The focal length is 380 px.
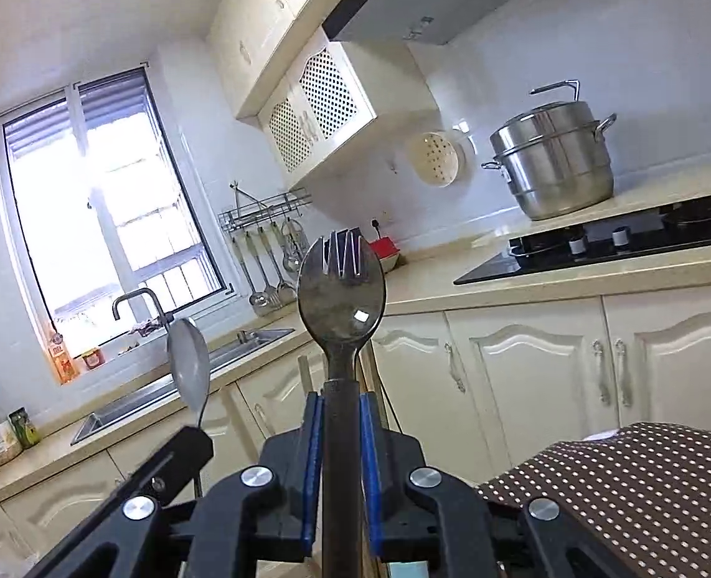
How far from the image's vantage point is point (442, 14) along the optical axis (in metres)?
0.939

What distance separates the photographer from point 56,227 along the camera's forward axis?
130.6 centimetres

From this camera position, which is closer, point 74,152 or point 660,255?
point 660,255

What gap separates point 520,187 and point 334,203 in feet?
3.933

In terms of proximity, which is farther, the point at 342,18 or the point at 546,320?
the point at 342,18

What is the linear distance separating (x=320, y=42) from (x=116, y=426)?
4.622 ft

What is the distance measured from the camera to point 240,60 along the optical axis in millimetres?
1421

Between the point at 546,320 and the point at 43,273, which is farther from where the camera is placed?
the point at 43,273

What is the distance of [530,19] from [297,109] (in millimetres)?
992

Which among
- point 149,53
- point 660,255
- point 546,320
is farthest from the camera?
point 149,53

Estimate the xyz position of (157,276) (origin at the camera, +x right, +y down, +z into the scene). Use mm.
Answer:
(-876, -61, 1539)

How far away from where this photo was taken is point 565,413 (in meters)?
0.699

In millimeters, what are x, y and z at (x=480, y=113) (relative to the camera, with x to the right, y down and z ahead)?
(439, -614, 1191)

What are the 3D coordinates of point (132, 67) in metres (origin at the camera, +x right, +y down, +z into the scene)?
(-1.138, -1.172, 1.499)

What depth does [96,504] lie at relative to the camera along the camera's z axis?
74.2 centimetres

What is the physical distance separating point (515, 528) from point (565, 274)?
2.209 ft

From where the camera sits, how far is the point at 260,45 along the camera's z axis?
126.7 centimetres

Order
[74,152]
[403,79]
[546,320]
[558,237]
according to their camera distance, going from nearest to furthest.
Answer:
[546,320]
[558,237]
[403,79]
[74,152]

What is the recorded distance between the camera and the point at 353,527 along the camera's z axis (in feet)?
0.308

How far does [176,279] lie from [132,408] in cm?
73.7

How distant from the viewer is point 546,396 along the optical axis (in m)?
0.731

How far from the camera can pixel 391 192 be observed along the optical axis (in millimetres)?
1706

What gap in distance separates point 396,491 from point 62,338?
1661 mm
